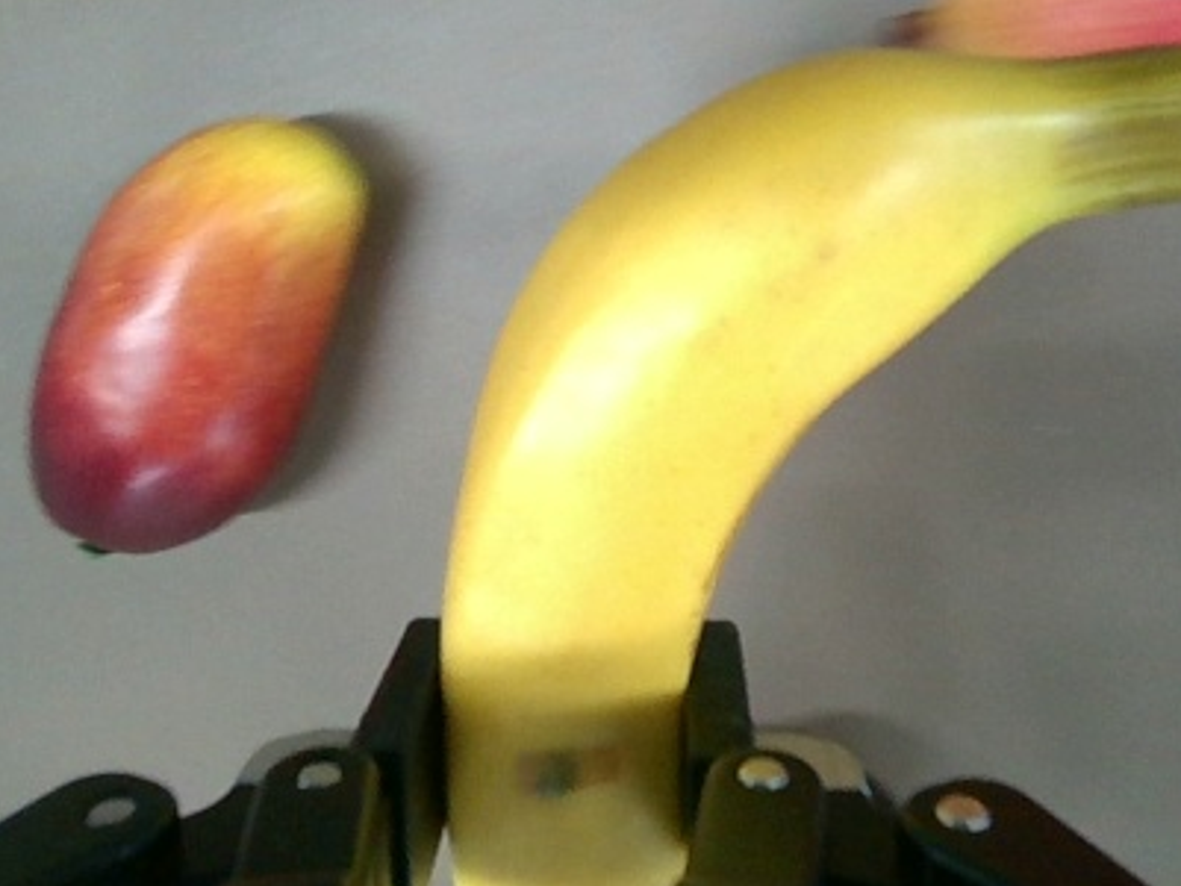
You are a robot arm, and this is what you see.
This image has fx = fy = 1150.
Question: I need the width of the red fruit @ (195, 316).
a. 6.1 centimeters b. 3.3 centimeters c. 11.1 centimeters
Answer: a

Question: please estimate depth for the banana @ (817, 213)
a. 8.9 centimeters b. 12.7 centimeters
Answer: b

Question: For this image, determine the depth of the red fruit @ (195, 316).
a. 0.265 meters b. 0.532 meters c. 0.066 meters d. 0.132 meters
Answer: a

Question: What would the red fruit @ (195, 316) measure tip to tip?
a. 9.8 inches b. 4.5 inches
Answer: b

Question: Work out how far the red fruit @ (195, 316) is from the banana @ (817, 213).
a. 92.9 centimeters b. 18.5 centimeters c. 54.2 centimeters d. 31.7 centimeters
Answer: b

